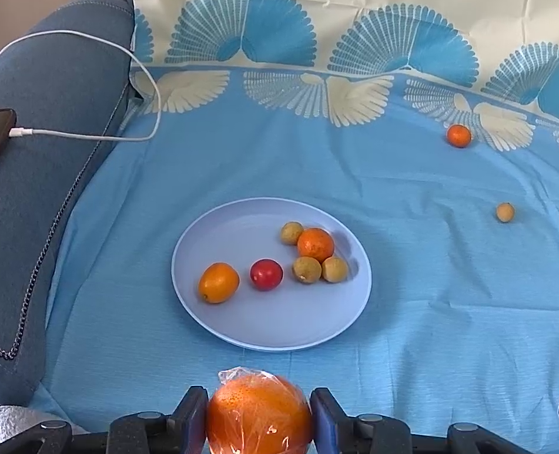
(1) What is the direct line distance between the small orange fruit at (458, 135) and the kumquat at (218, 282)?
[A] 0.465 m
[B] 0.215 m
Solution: [A]
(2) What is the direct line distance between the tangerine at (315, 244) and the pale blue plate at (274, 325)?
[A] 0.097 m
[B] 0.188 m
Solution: [A]
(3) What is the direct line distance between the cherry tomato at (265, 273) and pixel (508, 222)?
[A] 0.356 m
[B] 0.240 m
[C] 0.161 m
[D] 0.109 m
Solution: [A]
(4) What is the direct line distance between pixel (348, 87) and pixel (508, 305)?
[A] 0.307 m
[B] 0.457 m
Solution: [B]
